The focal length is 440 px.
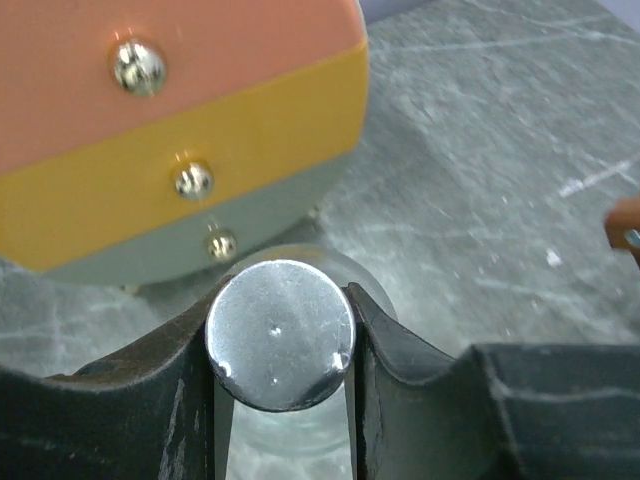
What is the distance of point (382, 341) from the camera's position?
9.0 cm

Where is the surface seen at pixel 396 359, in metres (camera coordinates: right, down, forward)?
(0.014, 0.022, 0.079)

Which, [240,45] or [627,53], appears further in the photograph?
[627,53]

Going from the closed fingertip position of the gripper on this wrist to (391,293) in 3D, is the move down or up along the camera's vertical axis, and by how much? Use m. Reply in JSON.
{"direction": "down", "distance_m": 0.024}

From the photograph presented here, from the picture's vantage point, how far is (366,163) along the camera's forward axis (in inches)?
15.92

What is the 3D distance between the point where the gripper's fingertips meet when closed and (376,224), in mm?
235

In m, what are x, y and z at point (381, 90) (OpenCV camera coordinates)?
(0.063, -0.154, 0.446)

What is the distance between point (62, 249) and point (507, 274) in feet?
1.045

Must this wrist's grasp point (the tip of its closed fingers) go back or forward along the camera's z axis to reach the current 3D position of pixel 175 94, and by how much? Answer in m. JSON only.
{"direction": "forward", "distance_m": 0.043}

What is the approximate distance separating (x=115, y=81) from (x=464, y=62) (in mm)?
395

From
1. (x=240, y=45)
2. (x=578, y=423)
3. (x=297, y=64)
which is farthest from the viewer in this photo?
(x=297, y=64)

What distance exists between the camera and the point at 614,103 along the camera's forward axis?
0.436 meters

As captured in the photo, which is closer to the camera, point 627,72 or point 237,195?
point 237,195

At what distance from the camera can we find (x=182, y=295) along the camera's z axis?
346 mm

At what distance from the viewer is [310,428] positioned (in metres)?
0.301

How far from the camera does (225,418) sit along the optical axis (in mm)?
113

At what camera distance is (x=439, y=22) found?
495 mm

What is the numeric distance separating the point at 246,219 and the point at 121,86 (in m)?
0.142

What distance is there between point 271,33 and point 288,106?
0.146 ft

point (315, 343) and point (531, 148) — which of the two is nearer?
point (315, 343)

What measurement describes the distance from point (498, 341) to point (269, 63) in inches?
10.48

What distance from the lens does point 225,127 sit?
22.2 cm

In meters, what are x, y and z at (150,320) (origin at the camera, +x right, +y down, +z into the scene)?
(-0.133, 0.063, 0.337)

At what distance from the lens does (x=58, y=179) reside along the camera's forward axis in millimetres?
201

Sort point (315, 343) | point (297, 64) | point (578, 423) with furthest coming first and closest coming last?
point (297, 64) → point (315, 343) → point (578, 423)

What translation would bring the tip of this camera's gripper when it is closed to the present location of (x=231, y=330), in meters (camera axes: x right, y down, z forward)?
(-0.011, 0.002, -0.053)

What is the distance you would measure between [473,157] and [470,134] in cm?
2.8
